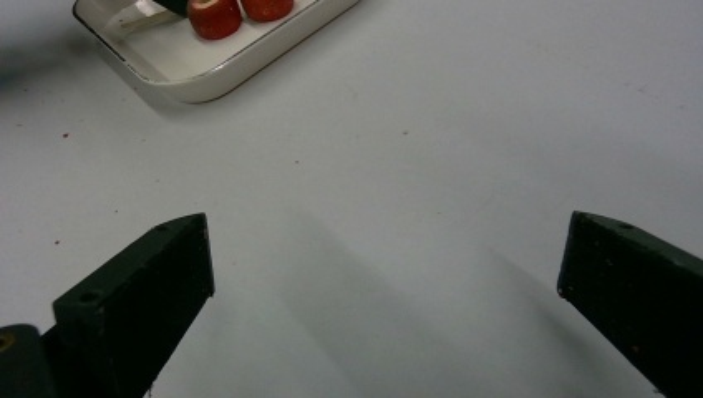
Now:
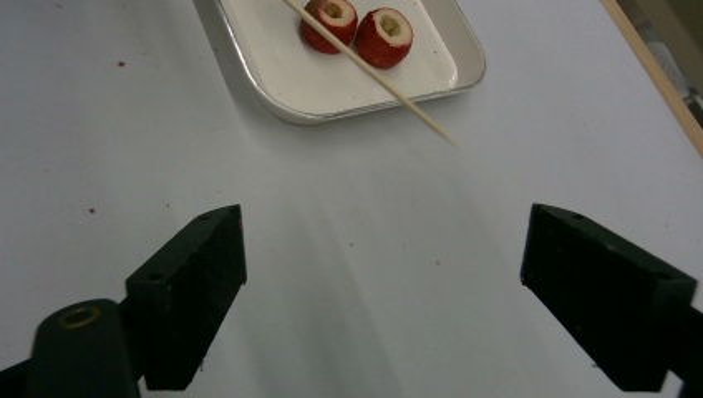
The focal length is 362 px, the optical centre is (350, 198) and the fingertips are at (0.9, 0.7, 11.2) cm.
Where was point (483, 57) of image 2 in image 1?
out of view
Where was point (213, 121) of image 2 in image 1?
[142, 134]
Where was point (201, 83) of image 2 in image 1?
[127, 115]
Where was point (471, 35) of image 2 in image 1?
out of view
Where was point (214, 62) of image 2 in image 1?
[136, 97]
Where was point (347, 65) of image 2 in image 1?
[248, 33]
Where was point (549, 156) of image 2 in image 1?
out of view
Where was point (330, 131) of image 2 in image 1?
[249, 88]
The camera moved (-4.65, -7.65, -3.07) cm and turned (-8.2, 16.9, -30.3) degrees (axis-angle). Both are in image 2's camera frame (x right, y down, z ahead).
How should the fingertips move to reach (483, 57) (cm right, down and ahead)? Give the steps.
In image 1: out of view, so can't triangulate
Depth by eye ≈ 22.1 cm
Right of the camera = (x - centre x) * depth / focal length = (483 - 350) * 22.1 / 362 = 8.1 cm
Down from the camera = (y - centre y) * depth / focal length = (57 - 198) * 22.1 / 362 = -8.6 cm
Offset = (right, down, depth) - fingertips = (8.1, -8.6, 22.1) - (0.9, 0.7, 11.2) = (7.2, -9.3, 10.9) cm
If I closed now, would that point be between the fingertips? no
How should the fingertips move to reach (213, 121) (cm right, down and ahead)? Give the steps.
In image 1: (142, 134)
Lens distortion: small
Without the rotation = (142, 134) rotated by (8.2, -16.9, 30.3) degrees = (53, -105)
Parallax in y = -105 - 121 = -226 px
Pixels from centre = -105 - 198 = -303 px
Depth = (focal length * move down - pixels from centre * move ahead) / parallax = (362 * (-7.65) - (-303) * (-3.07)) / (-226) = (-2769.3 - 930.21) / (-226) = -3699.51 / (-226) = 16.4 cm
Right of the camera = (x - centre x) * depth / focal length = (213 - 350) * 16.4 / 362 = -6.2 cm
Down from the camera = (y - centre y) * depth / focal length = (121 - 198) * 16.4 / 362 = -3.5 cm
Offset = (right, down, depth) - fingertips = (-6.2, -3.5, 16.4) - (0.9, 0.7, 11.2) = (-7.1, -4.2, 5.2) cm
If I closed now, would that point be between the fingertips? no
